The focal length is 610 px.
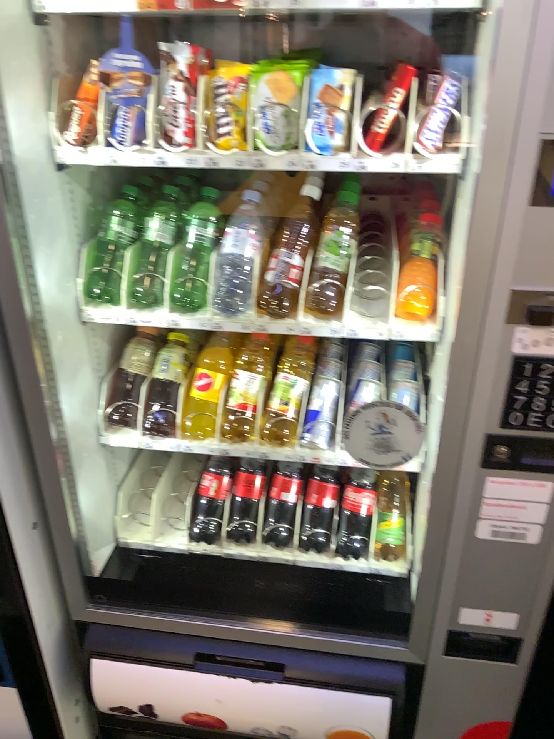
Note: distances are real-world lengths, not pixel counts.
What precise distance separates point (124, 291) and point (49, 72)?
0.38 meters

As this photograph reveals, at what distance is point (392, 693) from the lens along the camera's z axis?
1123 mm

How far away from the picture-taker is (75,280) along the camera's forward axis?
43.2 inches

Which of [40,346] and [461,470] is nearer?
[461,470]

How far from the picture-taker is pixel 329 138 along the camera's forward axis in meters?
0.93

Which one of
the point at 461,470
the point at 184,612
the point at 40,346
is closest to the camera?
the point at 461,470

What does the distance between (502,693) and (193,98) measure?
1180 mm

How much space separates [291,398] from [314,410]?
50 mm

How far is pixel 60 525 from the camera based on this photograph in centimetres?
113

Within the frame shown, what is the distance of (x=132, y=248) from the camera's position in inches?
44.1

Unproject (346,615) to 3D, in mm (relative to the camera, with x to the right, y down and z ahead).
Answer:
(131, 473, 1147)

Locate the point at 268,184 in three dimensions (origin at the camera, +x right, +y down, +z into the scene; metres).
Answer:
(-0.02, -0.40, 1.40)

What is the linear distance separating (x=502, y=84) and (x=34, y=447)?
0.89 m

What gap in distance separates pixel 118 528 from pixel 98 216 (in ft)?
2.17

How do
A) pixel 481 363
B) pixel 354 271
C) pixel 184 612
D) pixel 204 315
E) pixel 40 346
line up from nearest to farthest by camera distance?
pixel 481 363
pixel 40 346
pixel 204 315
pixel 184 612
pixel 354 271

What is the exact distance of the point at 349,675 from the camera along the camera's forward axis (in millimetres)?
1136

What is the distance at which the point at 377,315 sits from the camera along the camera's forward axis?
3.72 feet

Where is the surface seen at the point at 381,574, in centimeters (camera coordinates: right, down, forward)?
(21, 44, 126)

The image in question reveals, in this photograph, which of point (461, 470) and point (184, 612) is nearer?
point (461, 470)

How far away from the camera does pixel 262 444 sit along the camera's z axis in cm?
122

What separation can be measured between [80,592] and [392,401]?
2.37ft

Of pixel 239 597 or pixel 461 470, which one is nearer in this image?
pixel 461 470

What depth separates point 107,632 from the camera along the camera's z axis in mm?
1222
